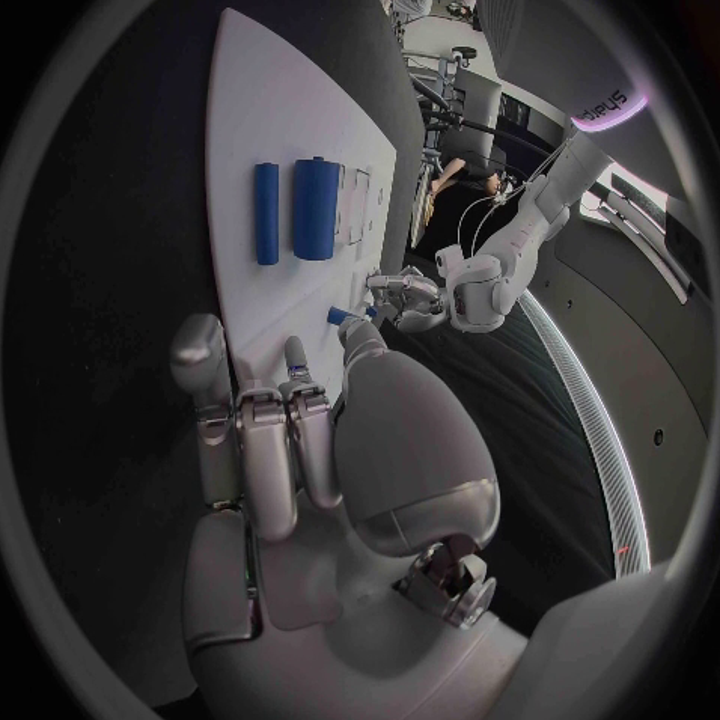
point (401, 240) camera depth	0.642 m
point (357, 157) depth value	0.199 m
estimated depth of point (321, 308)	0.228 m
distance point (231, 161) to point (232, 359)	0.100 m
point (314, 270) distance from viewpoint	0.192 m
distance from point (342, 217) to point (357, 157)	0.080 m
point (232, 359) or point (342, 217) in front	point (232, 359)
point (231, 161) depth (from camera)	0.076 m
